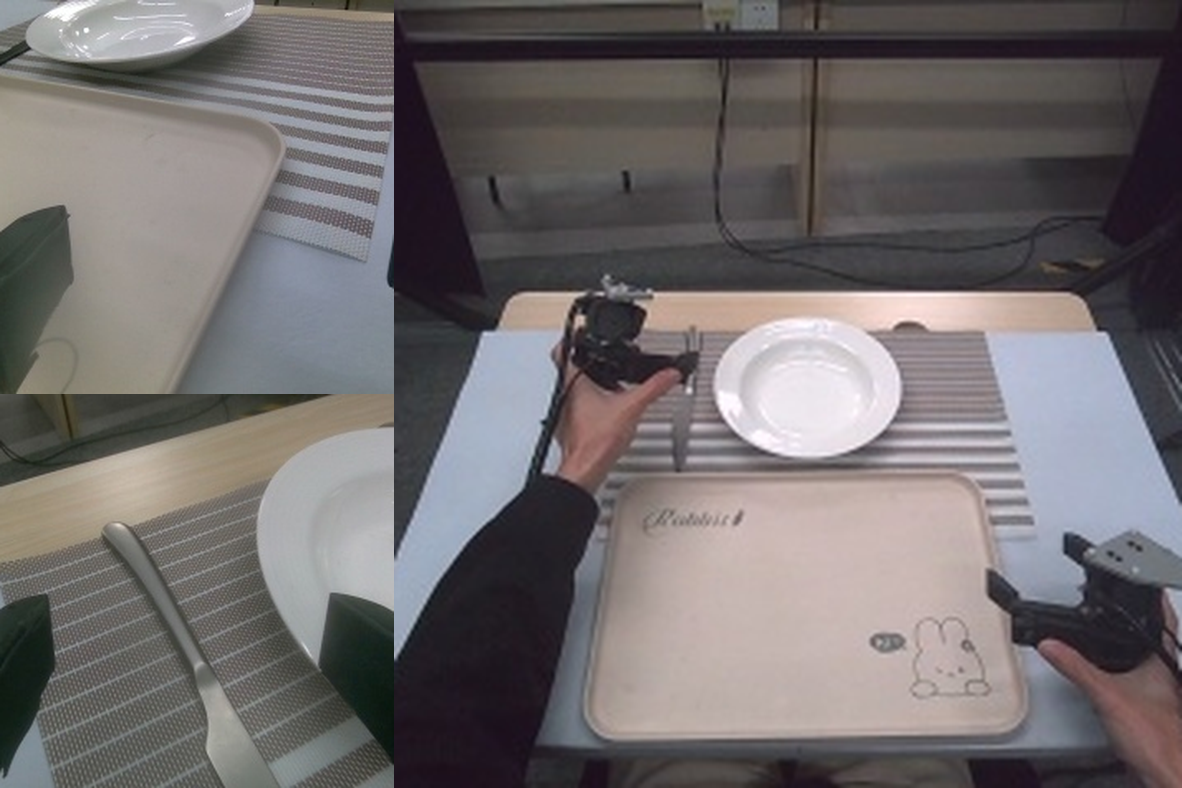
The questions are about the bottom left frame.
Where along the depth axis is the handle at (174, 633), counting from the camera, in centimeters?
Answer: 18.2
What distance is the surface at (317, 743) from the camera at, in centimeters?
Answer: 16.4
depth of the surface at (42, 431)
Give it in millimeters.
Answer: 1214
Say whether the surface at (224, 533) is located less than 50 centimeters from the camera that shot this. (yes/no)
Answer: Yes.
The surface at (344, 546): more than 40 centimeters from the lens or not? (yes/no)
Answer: No.
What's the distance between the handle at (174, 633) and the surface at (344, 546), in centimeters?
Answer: 11.1
